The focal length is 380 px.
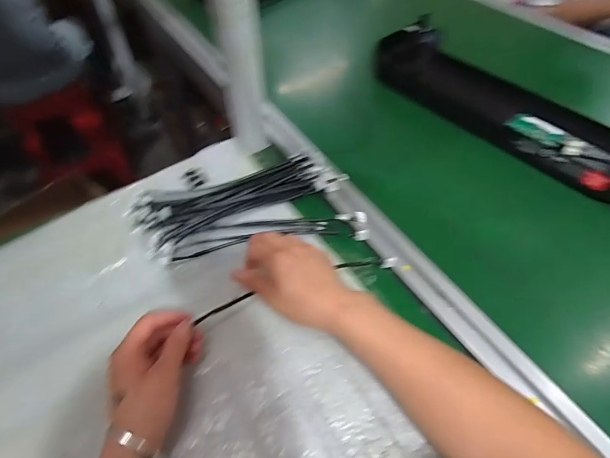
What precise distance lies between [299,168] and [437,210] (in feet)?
0.754

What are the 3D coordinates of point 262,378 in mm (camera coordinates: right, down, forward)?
(-43, 146, 370)

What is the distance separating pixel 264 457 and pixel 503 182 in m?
0.484

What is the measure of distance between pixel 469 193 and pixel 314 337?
350mm

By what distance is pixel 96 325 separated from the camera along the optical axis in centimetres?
41.1

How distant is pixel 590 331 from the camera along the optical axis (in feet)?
1.729

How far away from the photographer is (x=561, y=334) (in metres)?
0.539

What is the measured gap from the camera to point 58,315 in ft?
1.319

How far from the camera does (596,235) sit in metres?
0.524

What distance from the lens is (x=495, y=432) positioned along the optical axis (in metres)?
0.291

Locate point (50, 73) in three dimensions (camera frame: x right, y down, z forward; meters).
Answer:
(-0.949, -0.578, 1.316)

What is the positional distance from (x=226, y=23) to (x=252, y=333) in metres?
0.357

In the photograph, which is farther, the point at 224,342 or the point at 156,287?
the point at 156,287

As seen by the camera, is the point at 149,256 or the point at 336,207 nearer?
the point at 149,256

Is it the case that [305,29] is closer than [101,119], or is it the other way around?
[305,29]

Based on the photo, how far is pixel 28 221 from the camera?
2.626 feet

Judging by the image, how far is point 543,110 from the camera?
61.9 centimetres

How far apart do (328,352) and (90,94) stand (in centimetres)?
162.8

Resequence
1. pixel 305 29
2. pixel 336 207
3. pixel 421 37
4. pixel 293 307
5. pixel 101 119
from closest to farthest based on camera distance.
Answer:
pixel 293 307
pixel 336 207
pixel 421 37
pixel 305 29
pixel 101 119

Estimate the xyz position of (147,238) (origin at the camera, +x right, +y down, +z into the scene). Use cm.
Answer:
(-19.7, 1.2, 45.5)

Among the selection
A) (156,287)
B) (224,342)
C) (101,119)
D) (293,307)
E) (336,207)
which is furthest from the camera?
(101,119)

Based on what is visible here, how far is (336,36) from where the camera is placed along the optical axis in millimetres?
1319

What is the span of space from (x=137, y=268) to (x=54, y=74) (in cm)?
131.0
